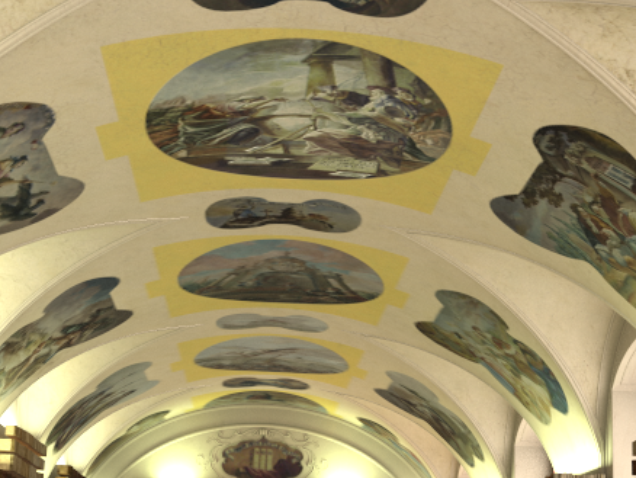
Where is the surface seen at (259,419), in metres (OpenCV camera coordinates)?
(-1.79, 5.48, 38.86)

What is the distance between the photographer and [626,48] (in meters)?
12.8

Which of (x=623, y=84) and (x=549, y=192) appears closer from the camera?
(x=623, y=84)

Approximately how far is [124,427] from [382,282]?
15350mm

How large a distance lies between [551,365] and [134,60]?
34.8ft

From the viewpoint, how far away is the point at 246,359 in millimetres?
31934

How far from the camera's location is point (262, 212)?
790 inches

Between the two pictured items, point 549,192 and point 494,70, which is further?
point 549,192

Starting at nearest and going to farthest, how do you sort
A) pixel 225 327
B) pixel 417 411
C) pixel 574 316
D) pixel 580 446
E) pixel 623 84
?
1. pixel 623 84
2. pixel 574 316
3. pixel 580 446
4. pixel 225 327
5. pixel 417 411

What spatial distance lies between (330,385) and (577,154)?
65.8 feet

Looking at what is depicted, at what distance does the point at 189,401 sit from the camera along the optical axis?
121 ft

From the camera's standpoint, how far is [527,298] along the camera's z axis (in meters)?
21.0

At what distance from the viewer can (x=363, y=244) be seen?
69.6 ft

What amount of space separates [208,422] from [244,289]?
14.7m

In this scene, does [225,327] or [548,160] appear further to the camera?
[225,327]

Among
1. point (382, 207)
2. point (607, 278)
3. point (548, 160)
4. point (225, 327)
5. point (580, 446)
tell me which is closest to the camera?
point (548, 160)

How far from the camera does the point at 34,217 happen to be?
17.6 metres

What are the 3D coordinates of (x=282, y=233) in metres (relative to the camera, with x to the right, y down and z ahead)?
(-0.58, -0.09, 21.13)

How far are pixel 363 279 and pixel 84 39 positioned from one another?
35.5 ft

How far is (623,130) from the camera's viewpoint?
548 inches

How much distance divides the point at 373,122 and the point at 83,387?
572 inches

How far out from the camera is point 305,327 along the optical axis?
91.8ft

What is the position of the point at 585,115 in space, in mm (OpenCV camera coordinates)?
(2875, -1312, 14080)
